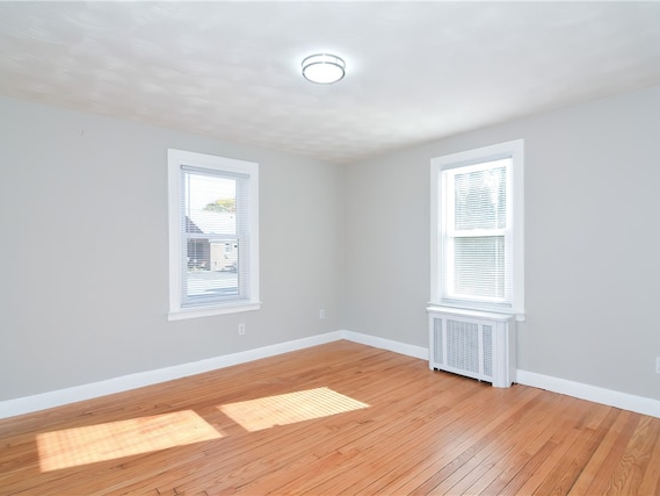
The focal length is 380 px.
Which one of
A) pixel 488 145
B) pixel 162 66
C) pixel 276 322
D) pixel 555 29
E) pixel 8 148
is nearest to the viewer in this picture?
pixel 555 29

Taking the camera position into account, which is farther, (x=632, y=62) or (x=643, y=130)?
(x=643, y=130)

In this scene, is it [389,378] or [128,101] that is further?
[389,378]

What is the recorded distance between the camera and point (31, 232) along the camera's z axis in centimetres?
321

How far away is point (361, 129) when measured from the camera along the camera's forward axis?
12.8ft

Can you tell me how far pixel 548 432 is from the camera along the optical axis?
267 cm

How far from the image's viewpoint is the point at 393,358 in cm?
457

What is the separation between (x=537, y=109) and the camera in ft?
11.1

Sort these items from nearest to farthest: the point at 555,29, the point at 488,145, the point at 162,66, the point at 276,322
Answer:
the point at 555,29 → the point at 162,66 → the point at 488,145 → the point at 276,322

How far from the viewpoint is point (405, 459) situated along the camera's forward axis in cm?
239

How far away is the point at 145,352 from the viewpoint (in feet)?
12.4

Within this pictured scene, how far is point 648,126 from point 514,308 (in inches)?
73.4

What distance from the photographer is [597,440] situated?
254cm

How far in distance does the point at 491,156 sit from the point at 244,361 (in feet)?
11.7

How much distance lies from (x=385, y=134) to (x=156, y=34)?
2.47 metres

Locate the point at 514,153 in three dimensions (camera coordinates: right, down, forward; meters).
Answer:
(1.81, -0.92, 3.68)

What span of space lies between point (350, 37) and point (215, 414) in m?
2.92

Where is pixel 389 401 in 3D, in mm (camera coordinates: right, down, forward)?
(520, 1342, 3303)

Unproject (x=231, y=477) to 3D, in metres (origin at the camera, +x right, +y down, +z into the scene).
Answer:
(-0.58, 1.35, 2.23)

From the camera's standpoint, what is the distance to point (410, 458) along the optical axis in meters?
2.40

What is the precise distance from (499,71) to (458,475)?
263 centimetres

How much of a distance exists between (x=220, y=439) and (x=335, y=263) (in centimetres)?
317
